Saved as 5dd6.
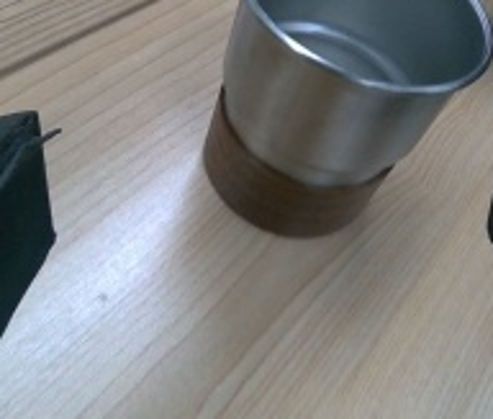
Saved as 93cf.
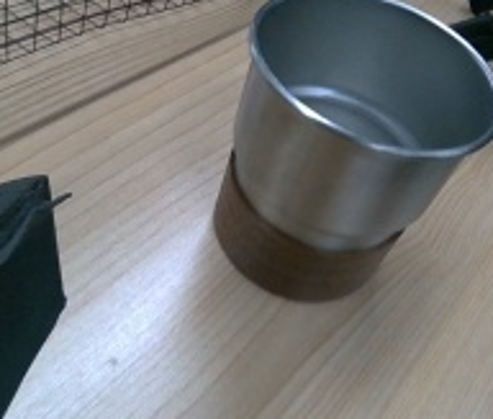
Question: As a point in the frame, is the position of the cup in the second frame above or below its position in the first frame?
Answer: below

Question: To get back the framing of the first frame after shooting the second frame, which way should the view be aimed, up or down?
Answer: down

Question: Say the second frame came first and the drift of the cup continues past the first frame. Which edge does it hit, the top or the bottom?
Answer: the top

